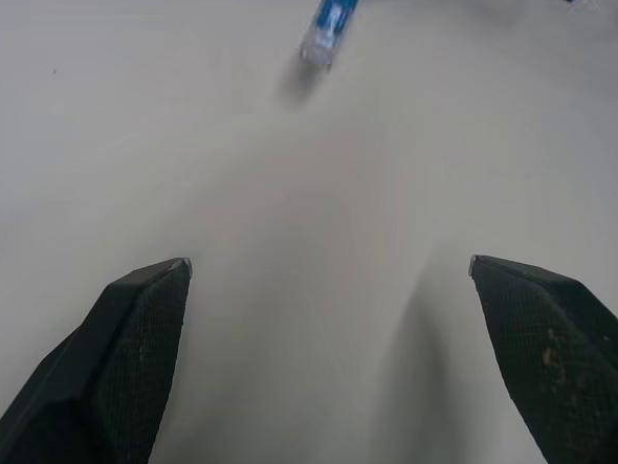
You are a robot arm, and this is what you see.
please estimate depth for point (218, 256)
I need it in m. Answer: About 0.115 m.
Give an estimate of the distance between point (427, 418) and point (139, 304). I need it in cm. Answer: About 8.3 cm.
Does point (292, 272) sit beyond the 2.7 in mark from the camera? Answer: Yes.
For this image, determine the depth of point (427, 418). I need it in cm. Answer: About 11.1 cm.
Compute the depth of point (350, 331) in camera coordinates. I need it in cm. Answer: About 11.7 cm.
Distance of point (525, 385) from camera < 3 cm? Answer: No.
